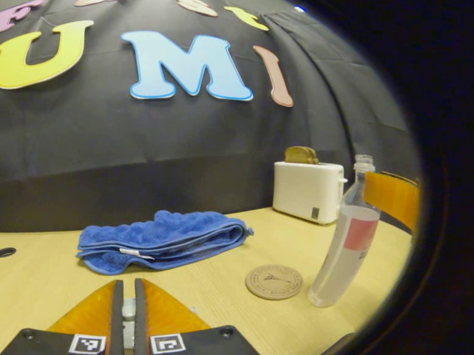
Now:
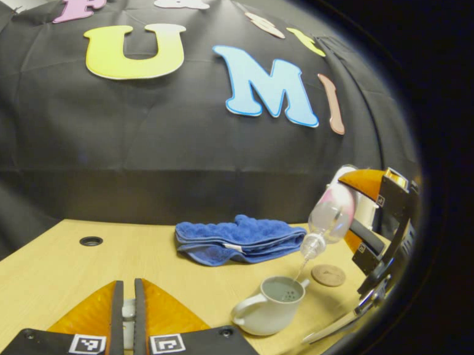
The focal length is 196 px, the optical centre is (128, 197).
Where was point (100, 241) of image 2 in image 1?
[14, 252]
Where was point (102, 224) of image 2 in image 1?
[25, 234]
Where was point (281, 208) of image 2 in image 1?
[220, 196]
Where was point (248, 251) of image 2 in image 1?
[156, 255]
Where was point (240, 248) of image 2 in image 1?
[138, 253]
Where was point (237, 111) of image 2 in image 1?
[144, 95]
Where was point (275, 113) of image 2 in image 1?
[194, 91]
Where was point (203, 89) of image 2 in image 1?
[107, 80]
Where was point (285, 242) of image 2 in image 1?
[211, 239]
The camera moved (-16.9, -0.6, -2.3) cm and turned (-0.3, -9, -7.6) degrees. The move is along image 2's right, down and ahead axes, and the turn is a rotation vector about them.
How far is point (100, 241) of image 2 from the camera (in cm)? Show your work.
Same point in image 1: (14, 252)
Lens distortion: too large to triangulate
Depth by eye ≈ 48.2 cm
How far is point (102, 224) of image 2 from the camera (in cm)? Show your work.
Same point in image 1: (25, 234)
Lens distortion: too large to triangulate
Depth by eye ≈ 62.0 cm
